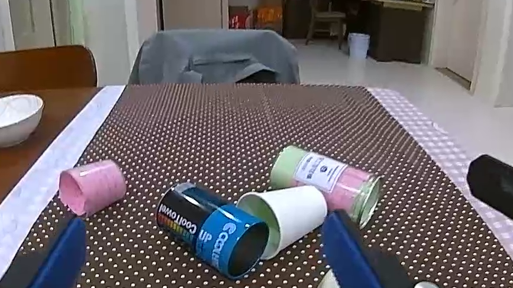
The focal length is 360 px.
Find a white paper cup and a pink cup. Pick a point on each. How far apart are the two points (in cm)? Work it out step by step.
White paper cup: pixel (293, 212), depth: about 35.9 cm
Pink cup: pixel (89, 189), depth: about 42.2 cm
Difference in the image plane: about 23.1 cm
Depth difference = 42.2 - 35.9 = 6.3 cm
Distance = sqrt(difference in the image plane^2 + depth difference^2) = sqrt(23.1^2 + 6.3^2) = 23.9 cm
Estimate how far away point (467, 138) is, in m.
2.02
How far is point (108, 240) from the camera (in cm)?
40.4
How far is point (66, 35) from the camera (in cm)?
236.0
